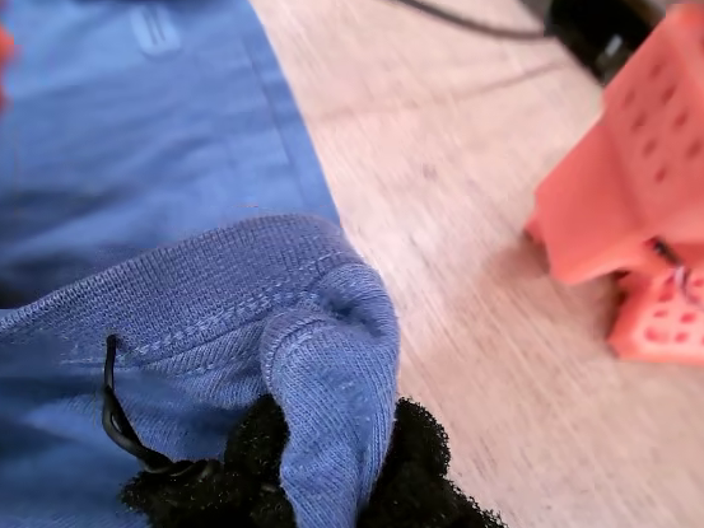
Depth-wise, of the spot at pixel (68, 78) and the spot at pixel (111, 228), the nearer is the spot at pixel (111, 228).
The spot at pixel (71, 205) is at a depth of 19.8 centimetres.
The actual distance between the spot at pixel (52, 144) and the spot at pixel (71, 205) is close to 3.7 centimetres.
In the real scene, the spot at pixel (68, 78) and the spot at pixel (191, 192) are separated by 9.5 centimetres, point to point.
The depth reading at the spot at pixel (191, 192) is 21.0 centimetres.
